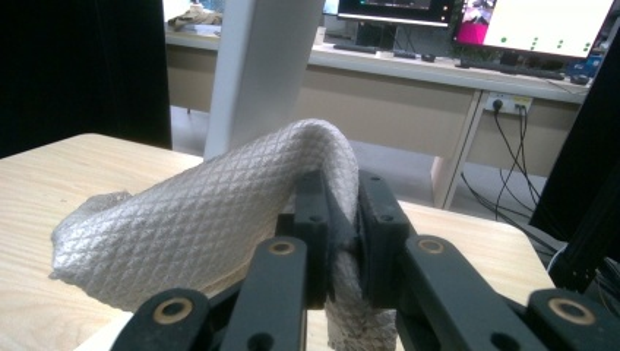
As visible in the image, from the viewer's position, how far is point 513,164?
1.475m

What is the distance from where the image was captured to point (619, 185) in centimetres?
104.2

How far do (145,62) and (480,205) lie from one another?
182.7 centimetres

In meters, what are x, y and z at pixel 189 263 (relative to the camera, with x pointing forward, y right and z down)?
(0.098, -0.037, 0.027)

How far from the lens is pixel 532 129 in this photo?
1.392 meters

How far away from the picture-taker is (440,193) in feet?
5.690

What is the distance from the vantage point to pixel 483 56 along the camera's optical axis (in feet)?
5.538

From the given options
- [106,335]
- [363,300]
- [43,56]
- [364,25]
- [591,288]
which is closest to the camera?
[363,300]

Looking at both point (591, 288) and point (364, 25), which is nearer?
point (591, 288)

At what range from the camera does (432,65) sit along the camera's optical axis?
1.428m

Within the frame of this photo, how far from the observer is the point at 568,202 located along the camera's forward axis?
121.8cm

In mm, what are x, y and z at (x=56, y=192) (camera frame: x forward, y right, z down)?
(435, -350, 23)

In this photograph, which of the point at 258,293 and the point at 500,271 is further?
the point at 500,271

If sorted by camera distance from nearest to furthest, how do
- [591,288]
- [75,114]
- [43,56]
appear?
[43,56] → [75,114] → [591,288]

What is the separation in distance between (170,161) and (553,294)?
0.571 meters

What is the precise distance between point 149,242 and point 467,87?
1.547m

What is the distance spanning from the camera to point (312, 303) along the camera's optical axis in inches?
3.09

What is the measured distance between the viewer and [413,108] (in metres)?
1.523

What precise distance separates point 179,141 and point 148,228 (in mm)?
2373

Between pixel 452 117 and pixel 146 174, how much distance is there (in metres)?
1.386

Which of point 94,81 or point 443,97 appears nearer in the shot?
point 94,81

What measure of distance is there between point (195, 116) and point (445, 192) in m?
2.125

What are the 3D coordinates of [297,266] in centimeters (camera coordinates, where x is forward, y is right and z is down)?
(6.3, -0.2, 1.8)
